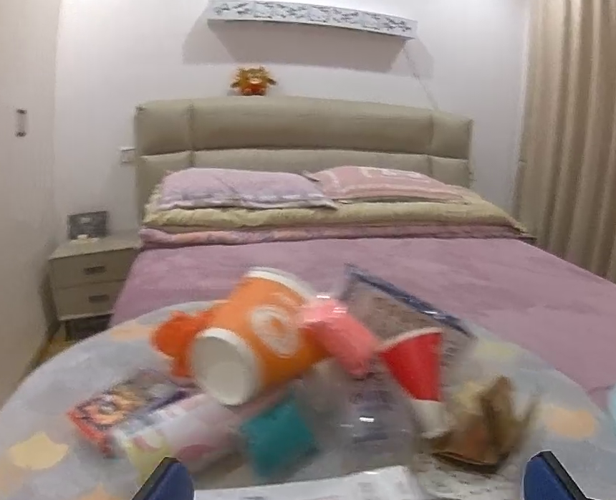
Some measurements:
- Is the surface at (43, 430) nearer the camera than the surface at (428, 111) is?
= Yes.
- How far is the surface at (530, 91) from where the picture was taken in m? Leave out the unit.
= 2.62
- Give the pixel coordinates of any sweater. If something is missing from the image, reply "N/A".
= N/A
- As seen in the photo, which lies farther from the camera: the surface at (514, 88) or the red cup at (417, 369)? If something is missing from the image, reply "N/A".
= surface at (514, 88)
